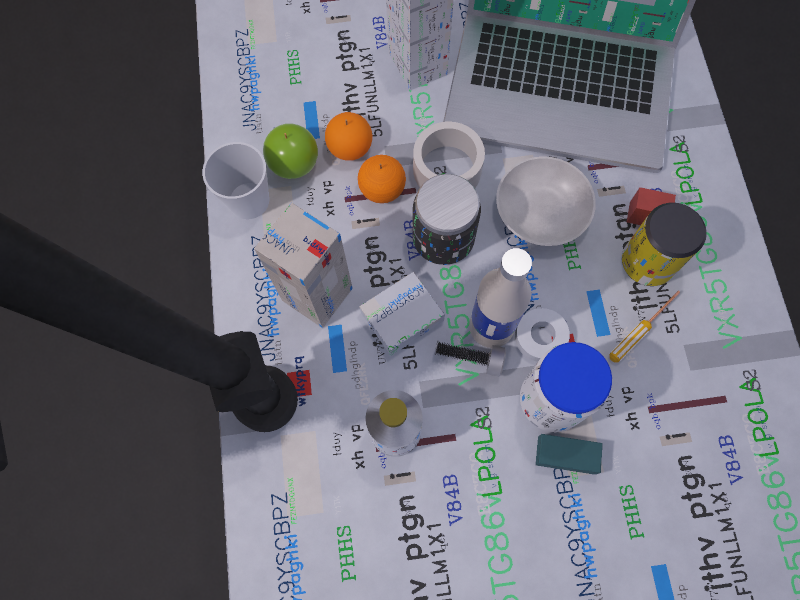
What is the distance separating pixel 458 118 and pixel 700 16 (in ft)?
4.268

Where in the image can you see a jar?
(566, 387)

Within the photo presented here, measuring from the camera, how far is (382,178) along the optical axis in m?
0.944

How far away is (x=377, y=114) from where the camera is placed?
1.044 metres

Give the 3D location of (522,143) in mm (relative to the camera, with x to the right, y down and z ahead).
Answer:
(175, -224, 1012)

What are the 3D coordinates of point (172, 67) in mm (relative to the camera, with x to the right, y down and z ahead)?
(-619, -633, 1925)

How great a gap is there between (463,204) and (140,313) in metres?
0.471

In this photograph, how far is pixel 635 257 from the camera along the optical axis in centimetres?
91.2

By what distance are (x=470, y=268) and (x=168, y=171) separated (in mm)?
1141

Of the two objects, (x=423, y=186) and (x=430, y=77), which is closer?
(x=423, y=186)

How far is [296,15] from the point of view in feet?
3.617

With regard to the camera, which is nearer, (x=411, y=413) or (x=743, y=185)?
(x=411, y=413)

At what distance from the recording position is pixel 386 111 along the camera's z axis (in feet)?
3.430

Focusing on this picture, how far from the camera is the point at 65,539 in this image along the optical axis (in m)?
1.541

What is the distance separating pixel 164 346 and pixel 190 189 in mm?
1340

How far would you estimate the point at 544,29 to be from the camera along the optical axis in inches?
42.27

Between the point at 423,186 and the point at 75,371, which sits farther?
the point at 75,371

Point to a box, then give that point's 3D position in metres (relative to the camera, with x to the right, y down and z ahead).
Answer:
(306, 264), at (-0.102, -0.039, 0.772)

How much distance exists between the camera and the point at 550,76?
1.047 meters
